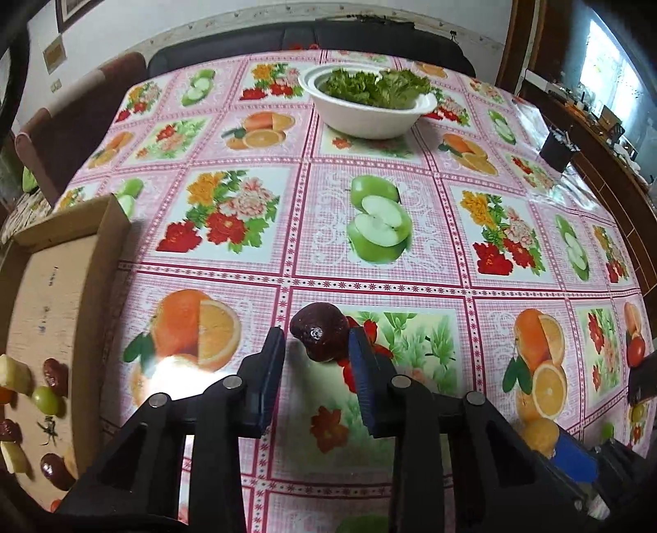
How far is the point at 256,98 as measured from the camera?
27.9 cm

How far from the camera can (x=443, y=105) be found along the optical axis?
0.937ft

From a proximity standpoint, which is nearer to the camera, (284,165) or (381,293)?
(381,293)

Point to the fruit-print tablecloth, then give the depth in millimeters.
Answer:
[382, 230], 175 millimeters

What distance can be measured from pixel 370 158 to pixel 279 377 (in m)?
0.203

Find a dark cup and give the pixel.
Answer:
[556,154]

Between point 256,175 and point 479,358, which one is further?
point 256,175

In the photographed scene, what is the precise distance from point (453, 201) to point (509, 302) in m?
0.100

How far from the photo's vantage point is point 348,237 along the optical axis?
0.172 m

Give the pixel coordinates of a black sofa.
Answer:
(370, 35)

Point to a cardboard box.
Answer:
[52, 286]

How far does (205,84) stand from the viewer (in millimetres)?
283

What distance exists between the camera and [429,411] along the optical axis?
62 millimetres

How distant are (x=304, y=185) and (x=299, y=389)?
0.151 m

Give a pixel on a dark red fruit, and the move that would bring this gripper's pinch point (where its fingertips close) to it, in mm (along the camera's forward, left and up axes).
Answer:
(318, 336), offset (-12, -1, 3)

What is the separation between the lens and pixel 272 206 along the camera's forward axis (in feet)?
0.610

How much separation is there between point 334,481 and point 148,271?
182mm

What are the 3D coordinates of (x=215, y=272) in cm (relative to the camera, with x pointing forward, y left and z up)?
(15.8, 6.6, -0.2)

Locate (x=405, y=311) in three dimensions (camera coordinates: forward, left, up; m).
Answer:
(0.144, -0.054, -0.026)

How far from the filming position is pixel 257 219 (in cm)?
18.0

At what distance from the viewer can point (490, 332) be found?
0.441 feet
